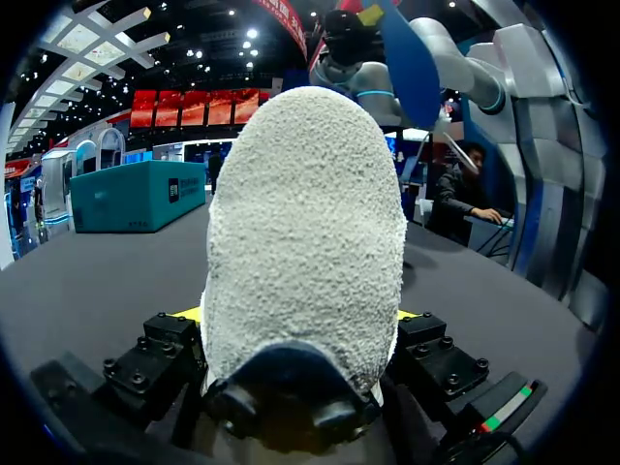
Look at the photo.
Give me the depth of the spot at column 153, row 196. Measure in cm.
31.0
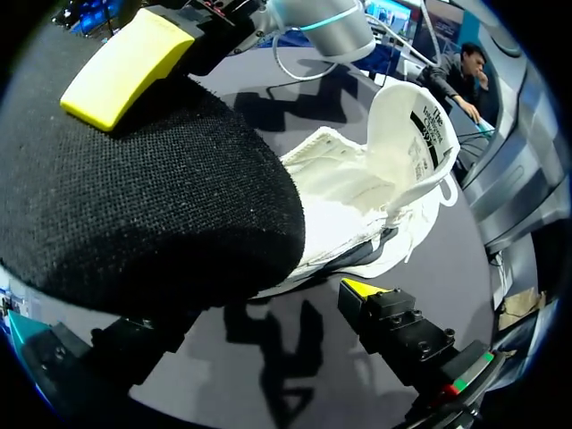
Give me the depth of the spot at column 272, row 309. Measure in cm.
17.2
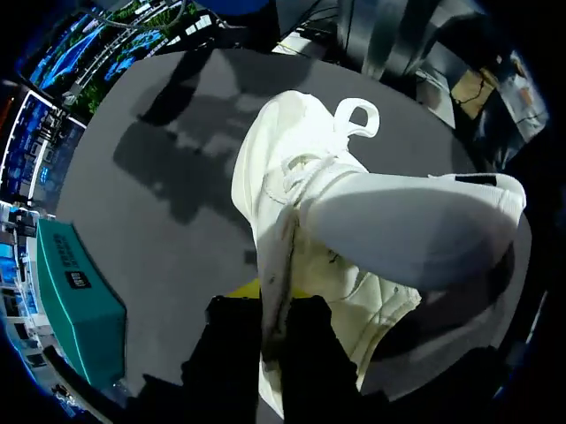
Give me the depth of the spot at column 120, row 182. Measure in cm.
28.4
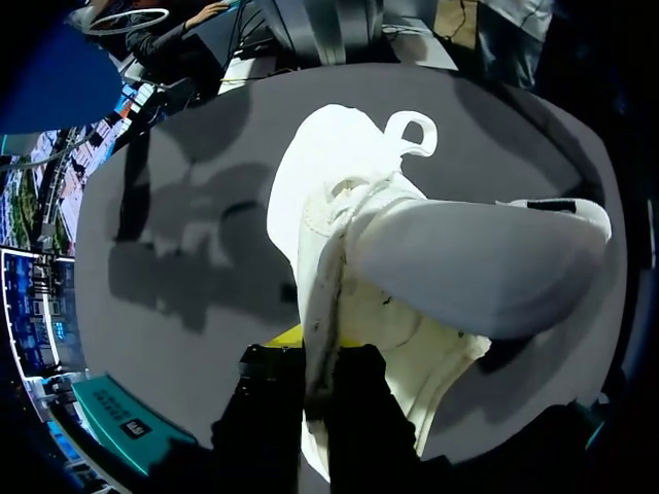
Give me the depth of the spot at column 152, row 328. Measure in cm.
25.2
